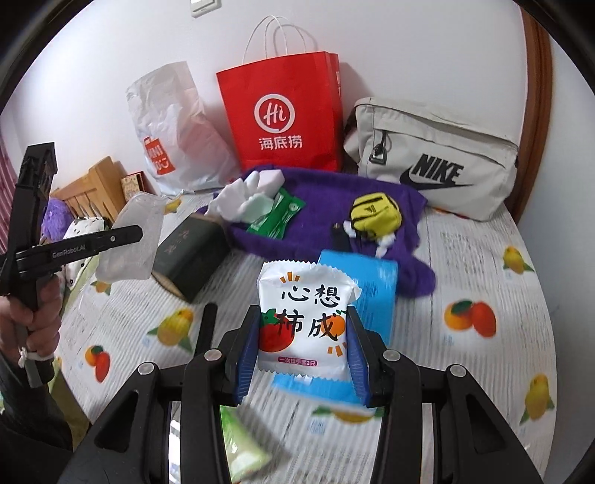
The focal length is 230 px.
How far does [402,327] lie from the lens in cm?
23.5

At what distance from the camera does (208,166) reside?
1.516ft

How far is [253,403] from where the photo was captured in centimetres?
19.4

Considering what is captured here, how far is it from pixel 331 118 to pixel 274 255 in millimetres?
275

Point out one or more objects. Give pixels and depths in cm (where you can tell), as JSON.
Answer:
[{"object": "wooden chair", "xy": [93, 190]}, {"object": "blue tissue pack", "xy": [372, 283], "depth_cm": 21.2}]

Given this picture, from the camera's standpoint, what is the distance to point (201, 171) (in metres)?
0.46

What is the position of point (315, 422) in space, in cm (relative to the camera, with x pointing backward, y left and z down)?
(-17.6, -1.3, 16.1)

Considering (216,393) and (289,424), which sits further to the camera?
(289,424)

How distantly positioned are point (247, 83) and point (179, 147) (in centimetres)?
19.1

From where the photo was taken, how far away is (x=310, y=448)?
0.515ft

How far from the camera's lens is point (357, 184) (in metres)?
0.41

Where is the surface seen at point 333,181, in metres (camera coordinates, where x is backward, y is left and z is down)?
(-0.425, -0.059, -0.138)

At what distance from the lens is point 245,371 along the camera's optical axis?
77mm

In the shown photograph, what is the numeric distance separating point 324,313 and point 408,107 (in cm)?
38.8

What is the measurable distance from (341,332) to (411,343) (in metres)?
0.17

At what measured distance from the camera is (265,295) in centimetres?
12.0

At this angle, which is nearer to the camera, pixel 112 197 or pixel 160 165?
pixel 160 165

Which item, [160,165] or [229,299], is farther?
[160,165]
